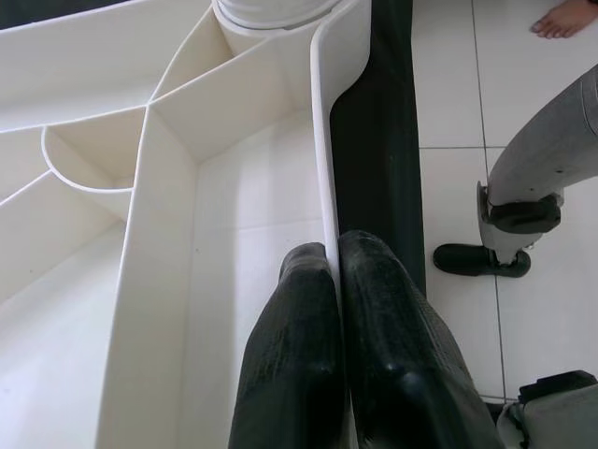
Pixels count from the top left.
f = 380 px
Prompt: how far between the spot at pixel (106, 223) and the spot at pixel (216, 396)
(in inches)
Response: roughly 3.9 in

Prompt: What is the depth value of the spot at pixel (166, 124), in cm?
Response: roughly 16.2 cm

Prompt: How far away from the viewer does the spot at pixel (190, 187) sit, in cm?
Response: roughly 16.6 cm

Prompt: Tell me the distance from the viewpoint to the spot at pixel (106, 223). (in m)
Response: roughly 0.174 m

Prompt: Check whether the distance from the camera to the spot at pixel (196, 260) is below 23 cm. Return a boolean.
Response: true

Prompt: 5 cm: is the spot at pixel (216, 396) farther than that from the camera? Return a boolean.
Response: true

